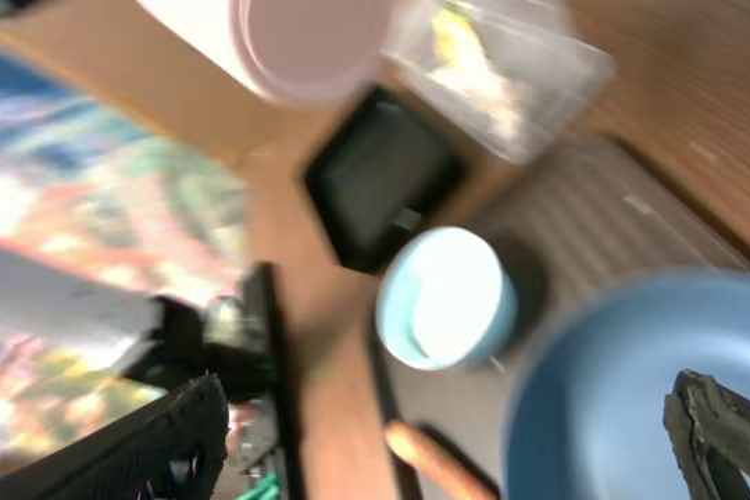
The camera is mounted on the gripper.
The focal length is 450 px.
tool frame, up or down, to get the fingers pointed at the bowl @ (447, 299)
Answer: down
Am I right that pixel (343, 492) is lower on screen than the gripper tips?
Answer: yes
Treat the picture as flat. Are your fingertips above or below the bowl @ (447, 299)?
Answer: below
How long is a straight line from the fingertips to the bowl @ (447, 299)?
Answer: ~31.8 cm
